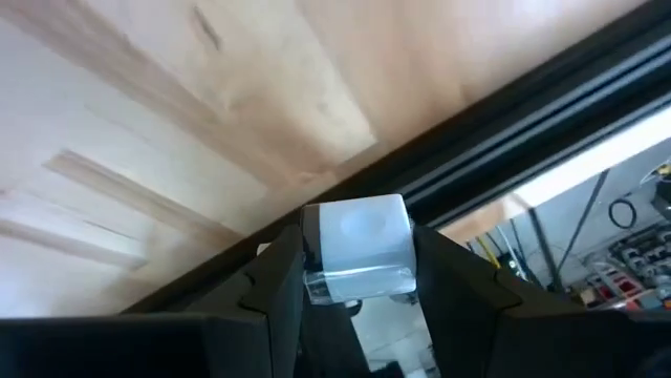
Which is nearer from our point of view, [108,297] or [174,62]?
[174,62]

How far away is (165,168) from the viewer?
0.436ft

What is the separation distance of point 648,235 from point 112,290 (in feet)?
18.664

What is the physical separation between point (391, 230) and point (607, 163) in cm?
28.1

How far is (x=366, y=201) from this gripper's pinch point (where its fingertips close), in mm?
14

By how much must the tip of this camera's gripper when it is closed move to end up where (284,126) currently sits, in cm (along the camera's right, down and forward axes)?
(-3.0, -4.3, 2.7)

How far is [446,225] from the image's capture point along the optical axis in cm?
21.6

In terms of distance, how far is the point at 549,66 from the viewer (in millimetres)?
153

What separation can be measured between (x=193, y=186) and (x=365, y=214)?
0.080 meters

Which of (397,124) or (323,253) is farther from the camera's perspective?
(397,124)

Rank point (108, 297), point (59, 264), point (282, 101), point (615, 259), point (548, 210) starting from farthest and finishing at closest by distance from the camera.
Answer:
1. point (615, 259)
2. point (548, 210)
3. point (108, 297)
4. point (59, 264)
5. point (282, 101)

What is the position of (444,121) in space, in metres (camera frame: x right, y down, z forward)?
(0.053, -0.032, 0.166)

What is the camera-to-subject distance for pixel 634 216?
3765mm

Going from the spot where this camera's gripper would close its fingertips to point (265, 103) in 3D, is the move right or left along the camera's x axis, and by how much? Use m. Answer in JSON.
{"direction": "left", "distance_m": 0.036}

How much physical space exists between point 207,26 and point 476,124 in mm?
121

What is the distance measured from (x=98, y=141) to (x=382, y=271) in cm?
10.3

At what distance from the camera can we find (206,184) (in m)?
0.147

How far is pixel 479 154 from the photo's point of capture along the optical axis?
16.1cm

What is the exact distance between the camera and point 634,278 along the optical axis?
420.3cm

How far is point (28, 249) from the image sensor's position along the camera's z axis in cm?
14.2

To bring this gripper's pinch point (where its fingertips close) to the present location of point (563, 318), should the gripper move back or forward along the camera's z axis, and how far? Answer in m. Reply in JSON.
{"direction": "back", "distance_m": 0.063}

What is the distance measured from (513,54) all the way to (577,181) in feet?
0.674

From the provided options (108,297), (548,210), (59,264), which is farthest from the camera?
(548,210)

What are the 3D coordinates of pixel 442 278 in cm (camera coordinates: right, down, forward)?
(2.6, 2.2, 8.1)

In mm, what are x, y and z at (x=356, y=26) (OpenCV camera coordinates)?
(8, -53, 113)

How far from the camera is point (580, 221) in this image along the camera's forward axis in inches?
135.65
